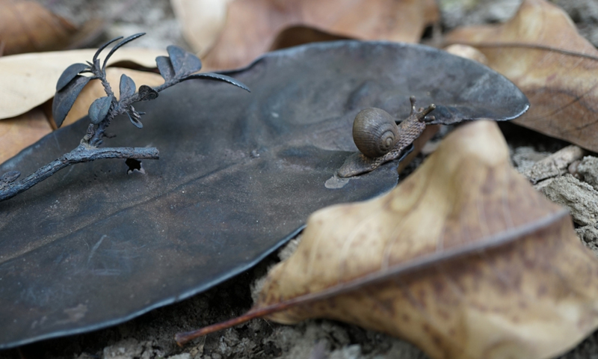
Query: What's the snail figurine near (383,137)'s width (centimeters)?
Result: 1
